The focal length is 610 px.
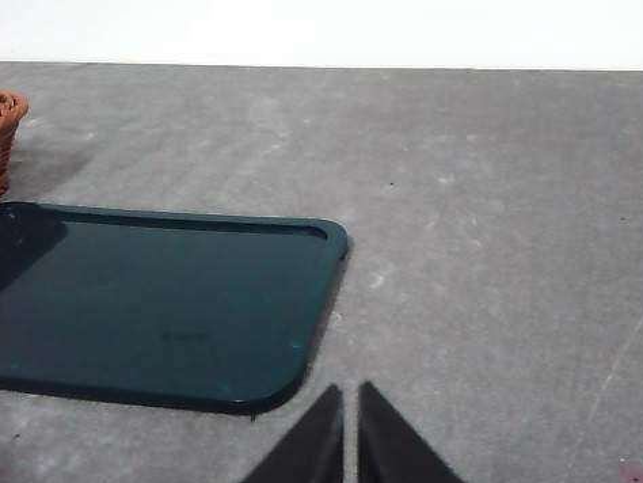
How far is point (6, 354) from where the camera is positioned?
1.042ft

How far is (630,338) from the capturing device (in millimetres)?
300

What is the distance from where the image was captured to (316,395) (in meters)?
0.282

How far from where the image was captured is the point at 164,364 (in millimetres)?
302

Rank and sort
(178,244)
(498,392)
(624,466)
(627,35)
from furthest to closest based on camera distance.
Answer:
(627,35)
(178,244)
(498,392)
(624,466)

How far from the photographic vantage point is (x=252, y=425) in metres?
0.270

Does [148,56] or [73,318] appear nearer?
[73,318]

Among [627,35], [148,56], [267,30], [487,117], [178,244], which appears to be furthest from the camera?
[148,56]

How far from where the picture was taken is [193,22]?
733 millimetres

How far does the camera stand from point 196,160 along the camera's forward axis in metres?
0.521

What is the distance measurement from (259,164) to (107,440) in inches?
11.14

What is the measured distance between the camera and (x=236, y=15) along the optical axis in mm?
717

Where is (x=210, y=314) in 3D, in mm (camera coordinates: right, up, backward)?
(-60, -40, -335)

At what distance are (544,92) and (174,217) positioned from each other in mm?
397

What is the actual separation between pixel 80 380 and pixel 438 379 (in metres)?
0.170

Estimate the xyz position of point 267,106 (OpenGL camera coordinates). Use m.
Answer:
(-0.054, 0.136, -0.625)

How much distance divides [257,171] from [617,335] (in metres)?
0.297

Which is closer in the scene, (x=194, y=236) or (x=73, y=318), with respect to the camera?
(x=73, y=318)

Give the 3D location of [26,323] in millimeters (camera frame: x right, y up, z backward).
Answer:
(-160, -45, -339)

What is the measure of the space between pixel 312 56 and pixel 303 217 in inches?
13.93

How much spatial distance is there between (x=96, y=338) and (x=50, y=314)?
0.134ft

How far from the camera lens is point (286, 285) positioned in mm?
352

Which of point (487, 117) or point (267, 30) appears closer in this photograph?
point (487, 117)
